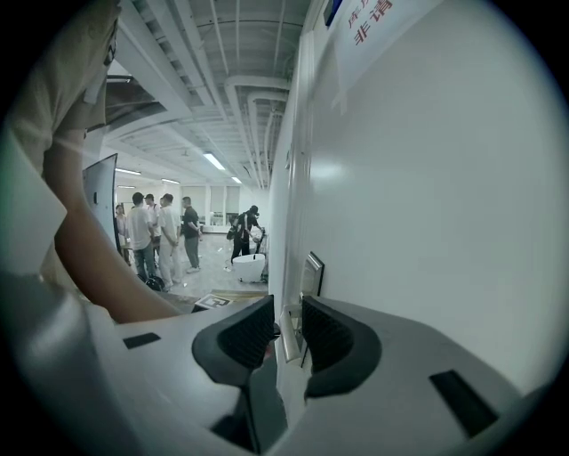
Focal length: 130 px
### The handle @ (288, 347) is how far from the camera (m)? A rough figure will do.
0.18

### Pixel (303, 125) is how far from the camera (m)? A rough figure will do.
0.33

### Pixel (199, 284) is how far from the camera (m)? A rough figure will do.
2.24

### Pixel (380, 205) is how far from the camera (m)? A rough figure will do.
0.11

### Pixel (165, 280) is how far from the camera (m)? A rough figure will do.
1.84

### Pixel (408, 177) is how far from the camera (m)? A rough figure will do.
0.08

